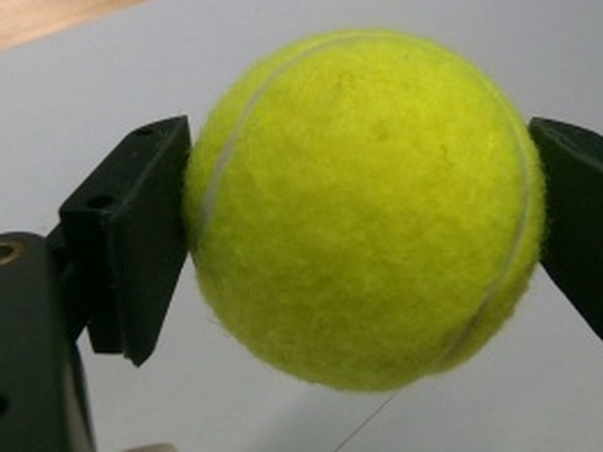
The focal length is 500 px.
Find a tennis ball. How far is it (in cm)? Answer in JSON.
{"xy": [363, 200], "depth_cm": 7.0}
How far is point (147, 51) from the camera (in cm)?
32.2
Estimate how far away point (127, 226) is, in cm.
7.3
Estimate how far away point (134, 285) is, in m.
0.076
